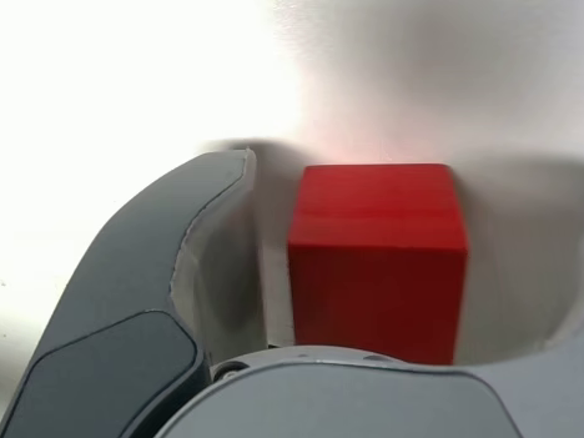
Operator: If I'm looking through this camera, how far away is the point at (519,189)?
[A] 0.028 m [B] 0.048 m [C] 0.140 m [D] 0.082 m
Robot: [C] 0.140 m
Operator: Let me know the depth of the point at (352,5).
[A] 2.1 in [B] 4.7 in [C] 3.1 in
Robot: [B] 4.7 in
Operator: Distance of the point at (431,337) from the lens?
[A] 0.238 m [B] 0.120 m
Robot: [B] 0.120 m
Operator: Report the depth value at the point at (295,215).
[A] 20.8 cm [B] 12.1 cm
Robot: [B] 12.1 cm
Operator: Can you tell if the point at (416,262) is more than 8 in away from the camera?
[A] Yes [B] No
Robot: [B] No
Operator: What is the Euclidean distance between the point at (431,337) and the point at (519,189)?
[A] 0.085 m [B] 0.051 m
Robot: [B] 0.051 m
